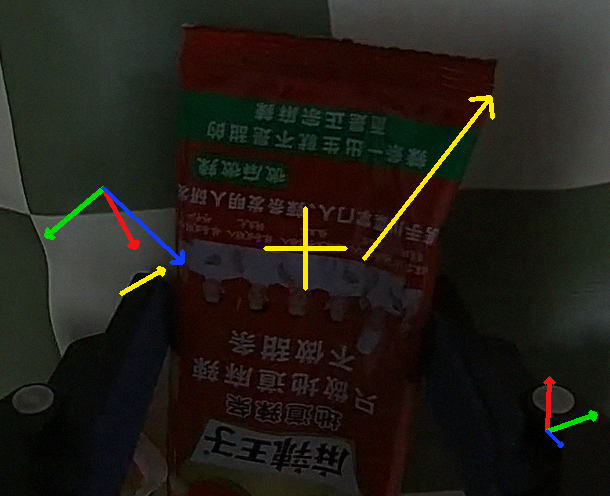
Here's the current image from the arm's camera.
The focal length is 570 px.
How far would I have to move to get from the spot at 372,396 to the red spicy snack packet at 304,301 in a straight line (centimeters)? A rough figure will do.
2 cm
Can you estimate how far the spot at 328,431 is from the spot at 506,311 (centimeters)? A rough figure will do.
4 cm
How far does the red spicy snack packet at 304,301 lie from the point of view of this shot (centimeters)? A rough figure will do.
10 cm
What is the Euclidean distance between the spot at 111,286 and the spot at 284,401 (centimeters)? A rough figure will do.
5 cm
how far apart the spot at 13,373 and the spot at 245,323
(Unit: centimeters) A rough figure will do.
9 cm
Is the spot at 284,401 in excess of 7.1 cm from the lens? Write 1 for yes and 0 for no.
1
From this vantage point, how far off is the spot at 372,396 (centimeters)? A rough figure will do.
11 cm
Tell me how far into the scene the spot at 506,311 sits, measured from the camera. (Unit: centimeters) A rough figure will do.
11 cm
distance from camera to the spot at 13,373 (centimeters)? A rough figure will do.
15 cm
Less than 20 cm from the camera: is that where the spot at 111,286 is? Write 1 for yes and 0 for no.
1
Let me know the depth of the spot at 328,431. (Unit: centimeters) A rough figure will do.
11 cm
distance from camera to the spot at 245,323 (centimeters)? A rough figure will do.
11 cm
